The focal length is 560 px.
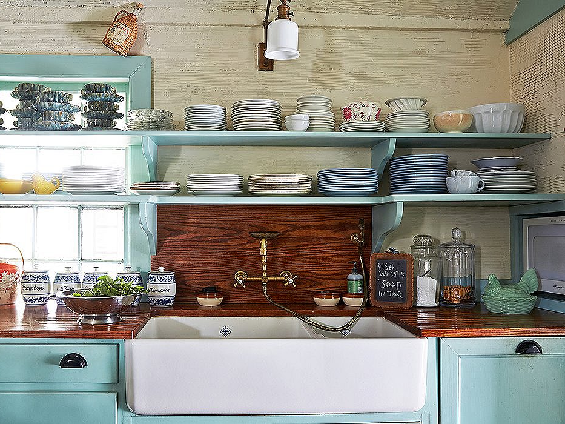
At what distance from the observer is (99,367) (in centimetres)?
192

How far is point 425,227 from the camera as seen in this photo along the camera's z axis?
2751 millimetres

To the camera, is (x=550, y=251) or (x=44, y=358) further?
(x=550, y=251)

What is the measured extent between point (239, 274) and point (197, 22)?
123 cm

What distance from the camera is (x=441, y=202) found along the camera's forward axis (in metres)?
2.42

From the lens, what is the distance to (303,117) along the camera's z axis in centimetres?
244

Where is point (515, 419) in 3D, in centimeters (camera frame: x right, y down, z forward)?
(82, 73, 198)

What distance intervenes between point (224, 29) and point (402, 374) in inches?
70.1

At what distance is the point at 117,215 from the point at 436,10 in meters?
1.85

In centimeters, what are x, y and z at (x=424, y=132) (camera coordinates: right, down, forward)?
(64, -36, 251)

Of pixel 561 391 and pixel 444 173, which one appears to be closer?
pixel 561 391

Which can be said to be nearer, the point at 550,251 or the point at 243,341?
the point at 243,341

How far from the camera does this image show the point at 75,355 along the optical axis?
190 cm

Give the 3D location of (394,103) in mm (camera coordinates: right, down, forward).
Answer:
(507, -490, 2537)

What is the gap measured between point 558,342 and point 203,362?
49.4 inches

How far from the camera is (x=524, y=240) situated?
266 centimetres

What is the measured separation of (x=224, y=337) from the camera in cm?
244

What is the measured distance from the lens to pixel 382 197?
2.40 metres

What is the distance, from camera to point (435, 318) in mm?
2203

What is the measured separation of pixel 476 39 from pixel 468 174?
83 cm

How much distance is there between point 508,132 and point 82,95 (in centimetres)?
190
